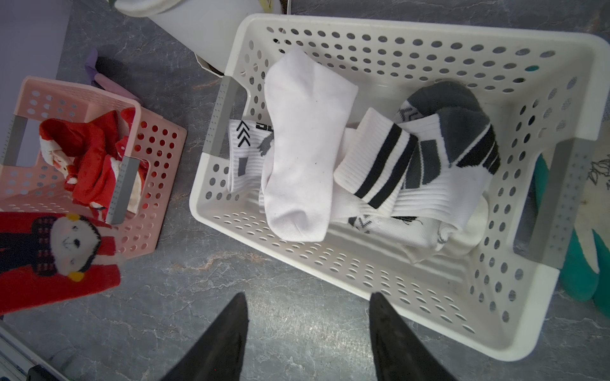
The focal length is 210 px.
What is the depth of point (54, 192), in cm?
40.1
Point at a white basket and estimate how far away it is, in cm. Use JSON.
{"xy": [537, 77], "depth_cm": 17.3}
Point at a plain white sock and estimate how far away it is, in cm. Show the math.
Location: (310, 96)
Endpoints: (279, 236), (316, 62)
Size in pixels = √((316 − 279)² + (236 − 62)²) = 178 px
Real size ≈ 16.0 cm
Distance = focal length × real size / size in pixels = 210 × 16.0 / 178 = 18.9 cm
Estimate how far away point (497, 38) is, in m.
0.156
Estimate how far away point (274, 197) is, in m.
0.209
